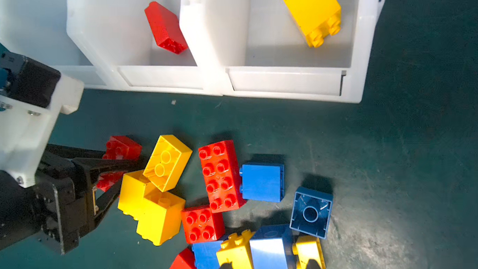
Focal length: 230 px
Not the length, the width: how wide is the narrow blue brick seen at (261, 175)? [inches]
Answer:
approx. 1.6 inches
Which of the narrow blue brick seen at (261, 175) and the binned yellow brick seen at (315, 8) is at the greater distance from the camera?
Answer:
the narrow blue brick
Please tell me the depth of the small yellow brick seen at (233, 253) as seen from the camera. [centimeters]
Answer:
approx. 21.8 centimeters
